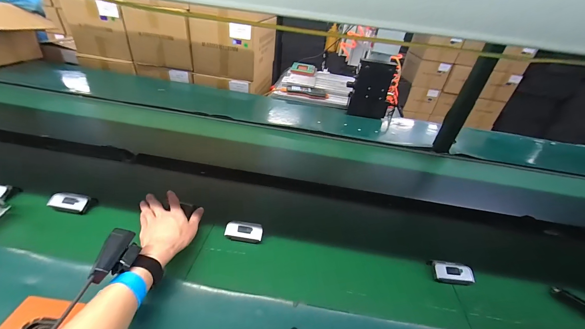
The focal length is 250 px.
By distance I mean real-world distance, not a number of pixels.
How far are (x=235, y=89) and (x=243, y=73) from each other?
0.10 m

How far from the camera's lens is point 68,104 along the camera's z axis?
4.245 ft

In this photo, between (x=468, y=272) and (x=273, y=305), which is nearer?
(x=273, y=305)

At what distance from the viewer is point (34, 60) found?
1.28 meters

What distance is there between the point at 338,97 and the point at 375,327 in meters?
1.11

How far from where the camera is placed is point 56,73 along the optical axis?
131.7 centimetres

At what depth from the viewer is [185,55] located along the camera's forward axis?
124.2cm

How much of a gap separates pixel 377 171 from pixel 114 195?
1.00 m

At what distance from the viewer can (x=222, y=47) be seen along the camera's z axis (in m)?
1.19

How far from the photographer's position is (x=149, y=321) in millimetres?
382

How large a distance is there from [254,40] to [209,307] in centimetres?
112.0

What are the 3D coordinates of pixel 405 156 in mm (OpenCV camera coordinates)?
(514, -36, 1129)

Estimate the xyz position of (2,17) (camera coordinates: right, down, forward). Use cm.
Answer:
(-120.7, -61.4, 103.0)

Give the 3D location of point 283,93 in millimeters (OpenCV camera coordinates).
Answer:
(-44, -364, 1276)

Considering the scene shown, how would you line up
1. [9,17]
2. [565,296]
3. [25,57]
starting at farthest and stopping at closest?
[25,57] > [9,17] > [565,296]

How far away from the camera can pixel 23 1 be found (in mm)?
1100

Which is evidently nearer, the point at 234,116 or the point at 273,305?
the point at 273,305

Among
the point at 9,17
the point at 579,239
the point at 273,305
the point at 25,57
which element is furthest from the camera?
the point at 25,57

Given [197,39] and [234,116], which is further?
[234,116]

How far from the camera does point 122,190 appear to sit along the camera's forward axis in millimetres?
687

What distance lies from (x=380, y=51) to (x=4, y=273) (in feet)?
4.28

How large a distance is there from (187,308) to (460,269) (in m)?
0.51

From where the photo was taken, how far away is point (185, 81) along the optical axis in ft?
4.33
